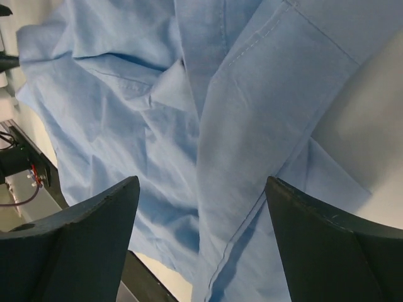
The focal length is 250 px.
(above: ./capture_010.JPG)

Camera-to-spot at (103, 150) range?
Approximately 11.7 in

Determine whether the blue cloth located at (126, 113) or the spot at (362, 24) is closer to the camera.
The spot at (362, 24)

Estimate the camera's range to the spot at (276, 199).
Approximately 5.1 in

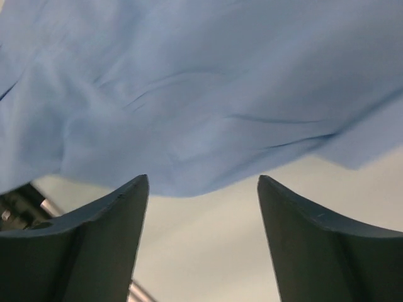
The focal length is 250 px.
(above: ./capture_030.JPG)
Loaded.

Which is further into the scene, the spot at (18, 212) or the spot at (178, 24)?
The spot at (18, 212)

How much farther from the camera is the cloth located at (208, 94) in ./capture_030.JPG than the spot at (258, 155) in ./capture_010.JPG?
4.0 in

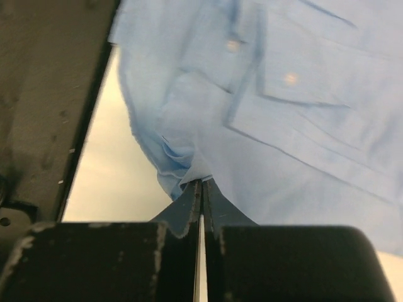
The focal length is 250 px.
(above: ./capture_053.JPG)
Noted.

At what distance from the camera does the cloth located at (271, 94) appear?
Approximately 7.8 in

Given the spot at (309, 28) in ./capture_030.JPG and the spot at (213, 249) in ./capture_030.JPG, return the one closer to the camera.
The spot at (309, 28) in ./capture_030.JPG

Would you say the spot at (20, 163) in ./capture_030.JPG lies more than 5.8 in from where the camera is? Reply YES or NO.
YES

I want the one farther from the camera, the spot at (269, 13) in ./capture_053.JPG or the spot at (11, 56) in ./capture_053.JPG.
The spot at (269, 13) in ./capture_053.JPG

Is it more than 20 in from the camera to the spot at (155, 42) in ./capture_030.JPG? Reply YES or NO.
NO

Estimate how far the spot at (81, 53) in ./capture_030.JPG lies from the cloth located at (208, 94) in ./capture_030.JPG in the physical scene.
Approximately 5.6 in

